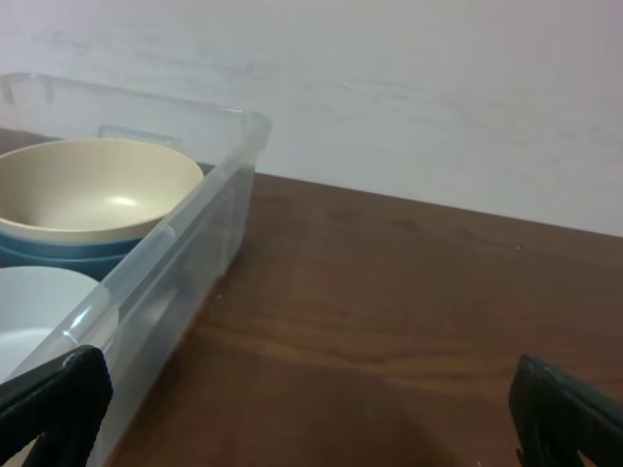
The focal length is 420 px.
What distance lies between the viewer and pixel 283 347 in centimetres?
33.3

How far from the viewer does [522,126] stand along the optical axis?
557 mm

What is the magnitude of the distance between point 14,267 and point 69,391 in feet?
0.742

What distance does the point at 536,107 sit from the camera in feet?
1.785

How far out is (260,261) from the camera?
1.416ft

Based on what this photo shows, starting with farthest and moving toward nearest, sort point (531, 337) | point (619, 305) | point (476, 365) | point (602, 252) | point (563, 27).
1. point (602, 252)
2. point (563, 27)
3. point (619, 305)
4. point (531, 337)
5. point (476, 365)

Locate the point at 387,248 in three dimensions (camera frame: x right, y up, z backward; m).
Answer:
(0.087, -0.017, -0.488)

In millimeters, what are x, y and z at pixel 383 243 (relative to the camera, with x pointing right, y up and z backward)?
(84, -11, -499)

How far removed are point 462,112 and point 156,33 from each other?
16.46 inches

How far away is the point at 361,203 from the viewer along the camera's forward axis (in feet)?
1.932

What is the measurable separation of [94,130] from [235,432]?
0.333m

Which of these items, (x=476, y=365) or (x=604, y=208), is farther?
(x=604, y=208)

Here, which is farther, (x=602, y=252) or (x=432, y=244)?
(x=602, y=252)

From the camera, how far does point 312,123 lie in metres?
0.588

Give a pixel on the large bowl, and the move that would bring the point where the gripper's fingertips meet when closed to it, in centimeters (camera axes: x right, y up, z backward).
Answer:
[87,195], offset (-20.8, 7.0, -29.5)

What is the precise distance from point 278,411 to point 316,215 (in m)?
0.291

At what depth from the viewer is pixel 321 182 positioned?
2.064ft

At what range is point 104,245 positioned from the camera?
0.271 metres
